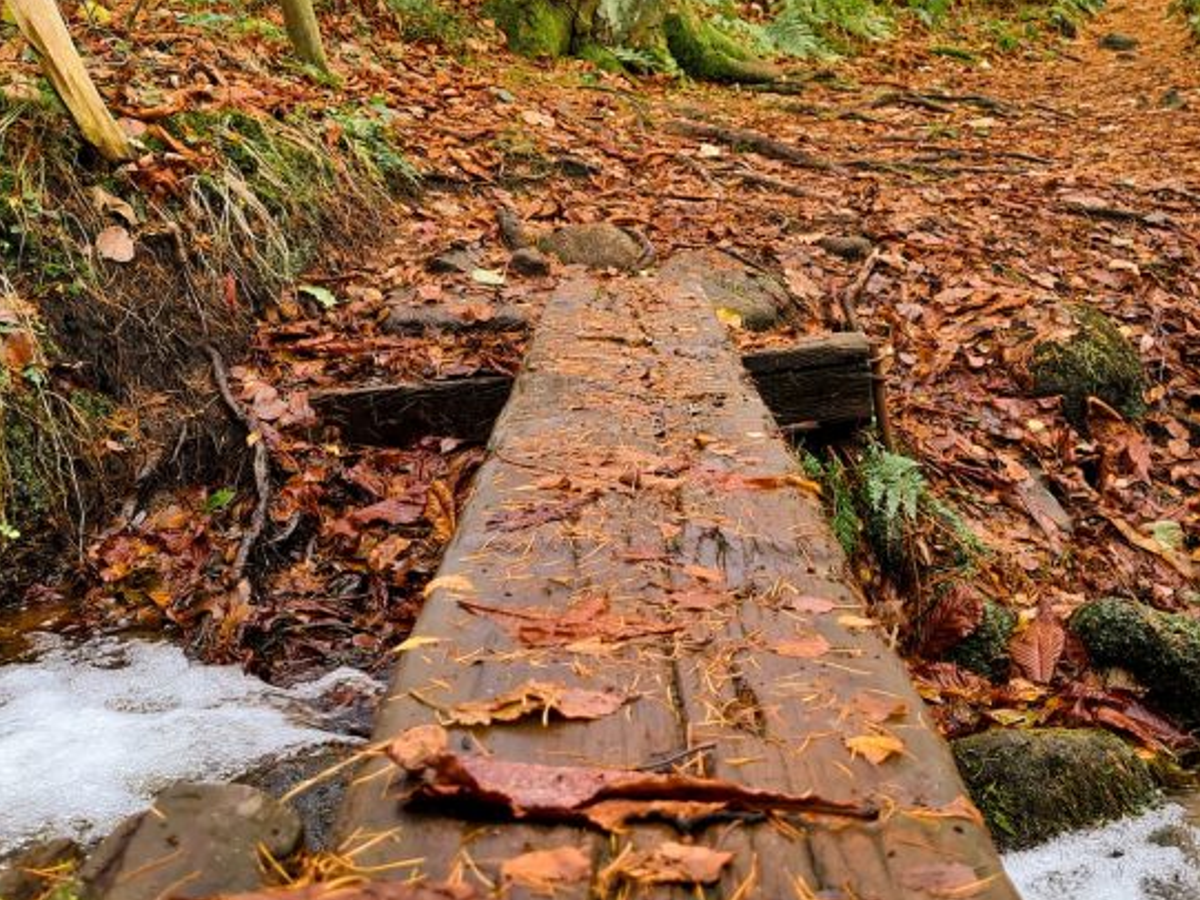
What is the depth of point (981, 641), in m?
3.705
